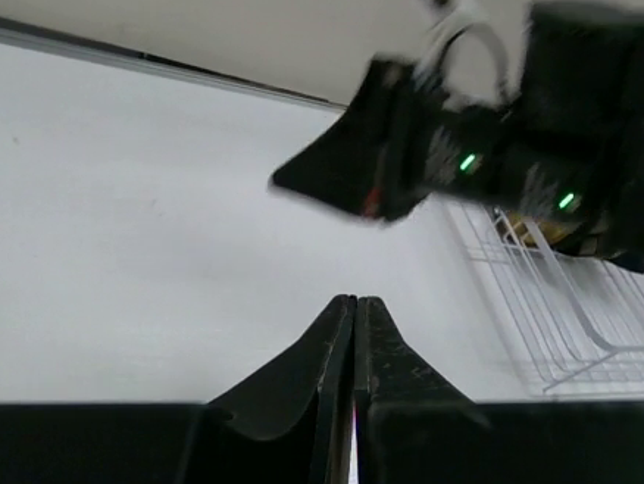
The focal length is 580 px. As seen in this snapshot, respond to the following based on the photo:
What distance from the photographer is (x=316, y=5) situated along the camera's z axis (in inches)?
29.54

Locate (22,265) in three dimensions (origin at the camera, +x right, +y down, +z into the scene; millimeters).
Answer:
(-232, 18, 470)

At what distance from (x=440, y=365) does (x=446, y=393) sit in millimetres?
506

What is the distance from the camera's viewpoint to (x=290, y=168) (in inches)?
15.34

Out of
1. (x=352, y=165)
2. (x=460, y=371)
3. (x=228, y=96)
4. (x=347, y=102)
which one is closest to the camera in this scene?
(x=352, y=165)

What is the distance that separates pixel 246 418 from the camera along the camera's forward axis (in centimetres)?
7.3

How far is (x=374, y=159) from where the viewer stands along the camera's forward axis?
1.128 ft

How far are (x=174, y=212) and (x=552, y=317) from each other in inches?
18.20

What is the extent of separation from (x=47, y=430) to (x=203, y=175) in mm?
604

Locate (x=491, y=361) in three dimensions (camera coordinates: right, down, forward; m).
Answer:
(0.182, 0.128, 0.601)

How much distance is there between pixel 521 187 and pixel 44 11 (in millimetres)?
612

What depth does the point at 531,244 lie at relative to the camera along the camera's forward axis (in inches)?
30.62

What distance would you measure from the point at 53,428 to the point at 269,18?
77.5cm

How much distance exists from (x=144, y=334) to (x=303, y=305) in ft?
0.490

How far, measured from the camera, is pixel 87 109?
62.4 cm

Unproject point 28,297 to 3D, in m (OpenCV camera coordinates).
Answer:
(-0.220, 0.042, 0.453)

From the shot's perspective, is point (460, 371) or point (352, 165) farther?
point (460, 371)

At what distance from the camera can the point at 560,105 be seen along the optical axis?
0.274 meters

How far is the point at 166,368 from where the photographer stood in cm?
45.5

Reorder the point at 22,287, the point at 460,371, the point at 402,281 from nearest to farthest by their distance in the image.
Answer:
1. the point at 22,287
2. the point at 460,371
3. the point at 402,281

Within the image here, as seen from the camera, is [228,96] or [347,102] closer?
[228,96]

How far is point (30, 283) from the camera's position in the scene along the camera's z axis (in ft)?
1.515

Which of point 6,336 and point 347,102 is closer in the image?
point 6,336
